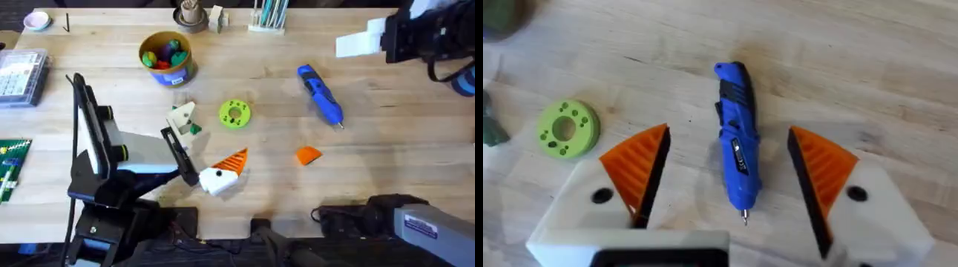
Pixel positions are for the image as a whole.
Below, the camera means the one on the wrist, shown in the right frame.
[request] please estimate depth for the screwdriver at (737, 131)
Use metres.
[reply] 0.362
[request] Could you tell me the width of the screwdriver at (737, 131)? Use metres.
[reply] 0.051
